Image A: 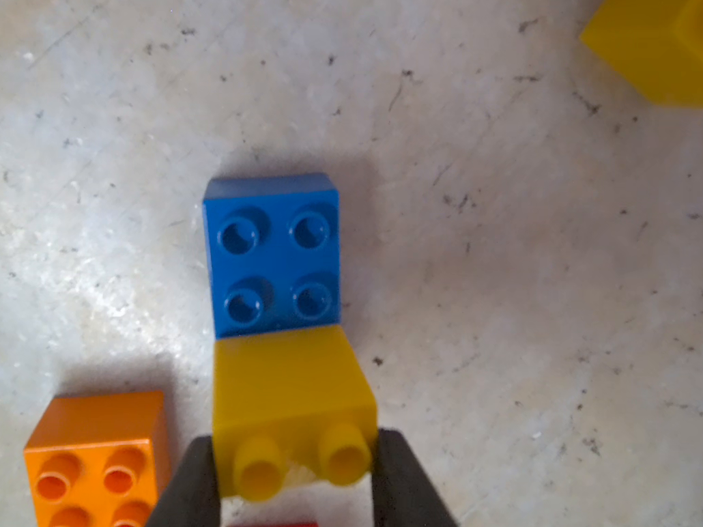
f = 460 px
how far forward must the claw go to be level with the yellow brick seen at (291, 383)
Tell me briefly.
0.007 meters in the pointing direction.
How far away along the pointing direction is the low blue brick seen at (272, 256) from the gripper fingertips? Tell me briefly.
0.029 meters from the fingertips.
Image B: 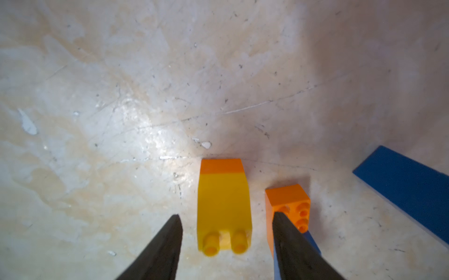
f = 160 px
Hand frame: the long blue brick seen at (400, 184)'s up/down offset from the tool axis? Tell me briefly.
Looks like 0.010 meters up.
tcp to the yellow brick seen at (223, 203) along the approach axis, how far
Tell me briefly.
It's 0.006 meters.
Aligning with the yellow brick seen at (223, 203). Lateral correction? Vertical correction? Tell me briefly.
Approximately 0.002 meters to the left and 0.012 meters up.
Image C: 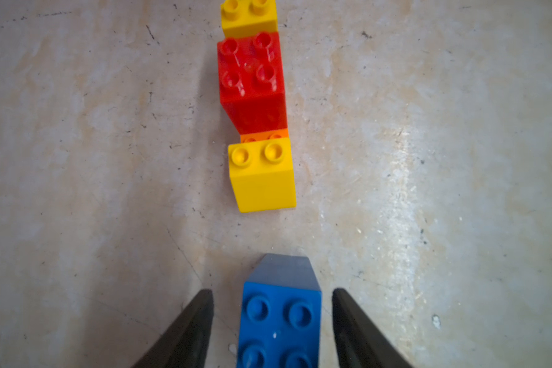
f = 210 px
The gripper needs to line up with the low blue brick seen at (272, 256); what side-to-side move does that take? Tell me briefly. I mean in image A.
About 0.005 meters to the left, I think.
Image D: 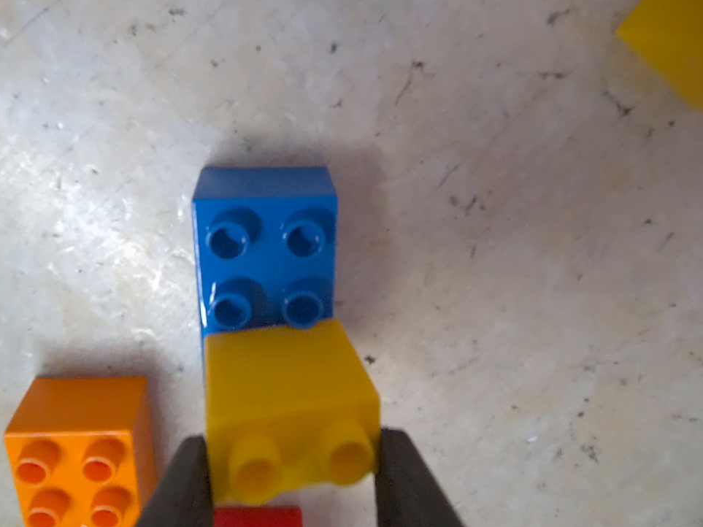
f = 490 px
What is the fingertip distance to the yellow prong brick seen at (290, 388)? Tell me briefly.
Estimated at 0.016 meters.
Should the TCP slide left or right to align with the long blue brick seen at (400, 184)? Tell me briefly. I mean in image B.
I'm going with right.
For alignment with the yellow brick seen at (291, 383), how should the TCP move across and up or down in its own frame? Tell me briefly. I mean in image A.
Move 0.001 meters to the left and 0.017 meters up.
